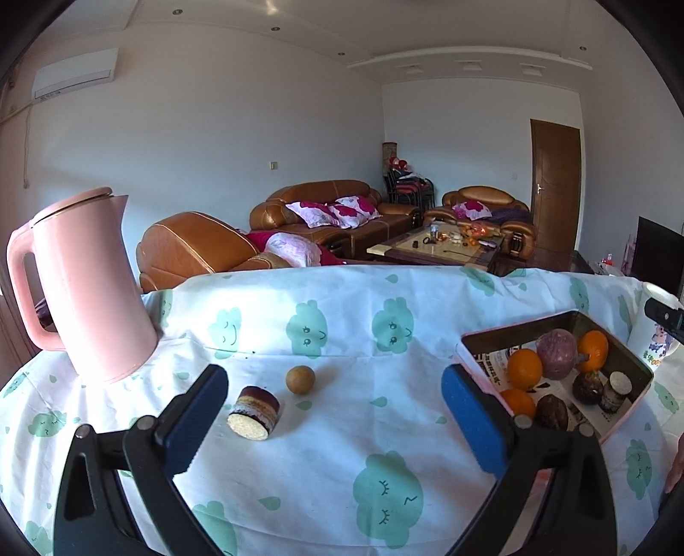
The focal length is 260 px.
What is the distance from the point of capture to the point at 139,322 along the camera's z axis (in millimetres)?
260

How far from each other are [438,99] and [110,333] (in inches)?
192.77

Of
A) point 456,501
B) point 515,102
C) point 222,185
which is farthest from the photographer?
point 515,102

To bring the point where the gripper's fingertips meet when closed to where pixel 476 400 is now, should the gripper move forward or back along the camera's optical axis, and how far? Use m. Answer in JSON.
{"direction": "back", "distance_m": 0.054}

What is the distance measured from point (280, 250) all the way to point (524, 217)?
10.675ft

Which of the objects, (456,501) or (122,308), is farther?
(122,308)

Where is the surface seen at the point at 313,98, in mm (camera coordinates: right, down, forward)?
(-268, -2514, 2696)

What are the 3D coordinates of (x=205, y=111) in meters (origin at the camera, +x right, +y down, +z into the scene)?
(-1.189, -1.676, 1.773)

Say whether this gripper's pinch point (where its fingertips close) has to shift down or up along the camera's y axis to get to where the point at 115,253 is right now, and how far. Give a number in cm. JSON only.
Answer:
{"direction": "up", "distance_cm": 8.0}

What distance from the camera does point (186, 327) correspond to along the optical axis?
0.964 ft

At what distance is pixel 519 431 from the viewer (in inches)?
2.21

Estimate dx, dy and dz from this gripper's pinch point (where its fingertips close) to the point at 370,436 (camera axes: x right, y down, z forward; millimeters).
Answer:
(27, 73, 43)

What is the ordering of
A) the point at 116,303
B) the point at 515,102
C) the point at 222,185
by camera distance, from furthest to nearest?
the point at 515,102 > the point at 222,185 > the point at 116,303

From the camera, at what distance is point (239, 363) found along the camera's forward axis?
26.0cm

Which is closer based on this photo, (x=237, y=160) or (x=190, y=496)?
(x=190, y=496)

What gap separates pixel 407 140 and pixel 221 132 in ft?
10.590

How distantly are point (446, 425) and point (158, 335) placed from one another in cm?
36.4

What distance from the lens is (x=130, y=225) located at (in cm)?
157.9

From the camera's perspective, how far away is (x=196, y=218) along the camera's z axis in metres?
1.132

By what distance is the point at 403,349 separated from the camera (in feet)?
0.846

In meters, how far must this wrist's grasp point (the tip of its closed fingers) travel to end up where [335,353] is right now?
0.141

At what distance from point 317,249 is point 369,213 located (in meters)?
1.754

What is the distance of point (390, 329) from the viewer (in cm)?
27.3

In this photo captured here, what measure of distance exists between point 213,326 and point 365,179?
4098 mm

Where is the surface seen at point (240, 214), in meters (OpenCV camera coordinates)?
(-0.941, -0.783, 2.427)

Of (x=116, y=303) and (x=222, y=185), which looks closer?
(x=116, y=303)

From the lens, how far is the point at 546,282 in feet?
0.877
